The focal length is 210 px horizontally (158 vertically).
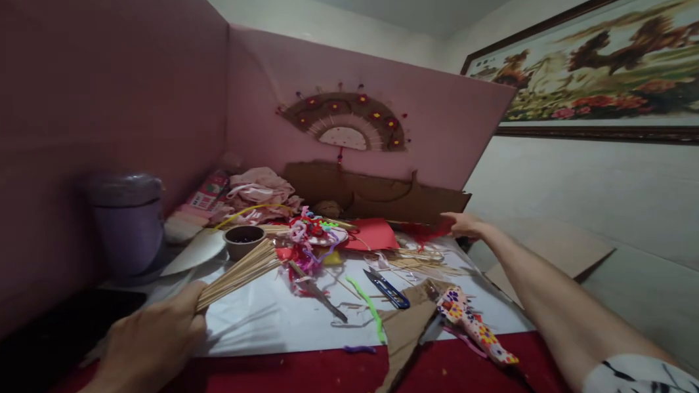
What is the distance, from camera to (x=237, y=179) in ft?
1.678

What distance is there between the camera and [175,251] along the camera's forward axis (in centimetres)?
38.7

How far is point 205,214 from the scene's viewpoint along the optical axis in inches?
17.75

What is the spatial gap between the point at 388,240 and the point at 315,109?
494 mm

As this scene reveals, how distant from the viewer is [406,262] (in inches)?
20.05

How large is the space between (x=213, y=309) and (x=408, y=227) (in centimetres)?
50.2

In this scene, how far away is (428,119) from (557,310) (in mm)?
568

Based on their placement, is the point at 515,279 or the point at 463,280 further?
the point at 463,280

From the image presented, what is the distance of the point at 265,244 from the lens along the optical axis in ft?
0.954

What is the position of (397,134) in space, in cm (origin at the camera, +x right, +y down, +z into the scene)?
(14.2, -24.3, 58.8)

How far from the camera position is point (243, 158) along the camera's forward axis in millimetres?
591

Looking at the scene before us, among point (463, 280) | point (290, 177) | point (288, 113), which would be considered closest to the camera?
point (463, 280)

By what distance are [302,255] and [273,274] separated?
67mm

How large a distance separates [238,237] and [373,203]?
401 millimetres

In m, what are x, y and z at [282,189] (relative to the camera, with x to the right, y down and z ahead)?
(-0.198, -0.029, 0.601)

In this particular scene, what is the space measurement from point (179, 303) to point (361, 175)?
52.9 centimetres

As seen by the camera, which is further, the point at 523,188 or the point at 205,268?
the point at 523,188

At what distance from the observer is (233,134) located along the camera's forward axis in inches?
21.77

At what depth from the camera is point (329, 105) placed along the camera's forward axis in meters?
0.522

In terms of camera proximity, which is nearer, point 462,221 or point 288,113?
point 462,221

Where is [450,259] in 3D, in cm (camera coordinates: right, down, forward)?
(26.2, 21.5, 55.6)

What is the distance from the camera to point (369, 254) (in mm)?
510

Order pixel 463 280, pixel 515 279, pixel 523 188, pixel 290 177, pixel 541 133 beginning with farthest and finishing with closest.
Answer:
1. pixel 523 188
2. pixel 541 133
3. pixel 290 177
4. pixel 463 280
5. pixel 515 279
